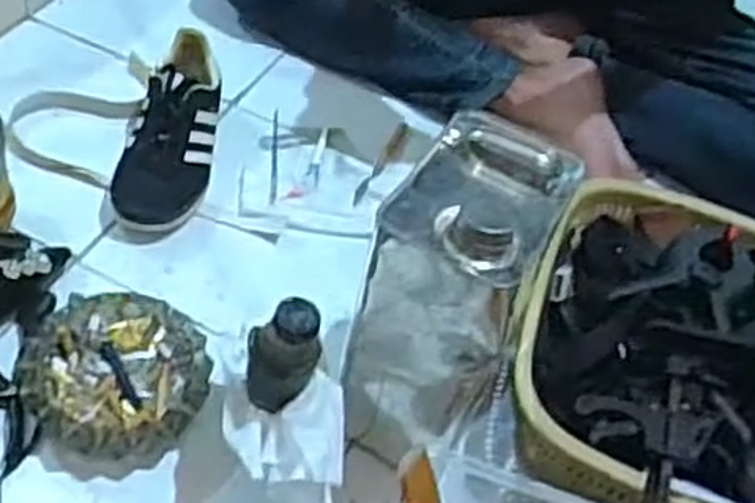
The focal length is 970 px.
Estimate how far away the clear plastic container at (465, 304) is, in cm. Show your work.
Edges: (508, 124), (374, 452)
Physical span ≈ 27.6 cm
Apparent span = √((508 - 374)² + (452 - 124)²) = 354 px
Distance = focal length · physical span / apparent span = 970 · 27.6 / 354 = 75.6 cm
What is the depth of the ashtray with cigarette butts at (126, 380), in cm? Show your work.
Edges: (14, 380), (211, 380)
Physical span ≈ 15.9 cm
Apparent span = 211 - 14 = 197 px
Distance = focal length · physical span / apparent span = 970 · 15.9 / 197 = 78.3 cm
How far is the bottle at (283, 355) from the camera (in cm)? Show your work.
Edges: (286, 297), (280, 412)
Physical span ≈ 8.0 cm
Apparent span = √((286 - 280)² + (412 - 297)²) = 115 px
Distance = focal length · physical span / apparent span = 970 · 8.0 / 115 = 67.5 cm
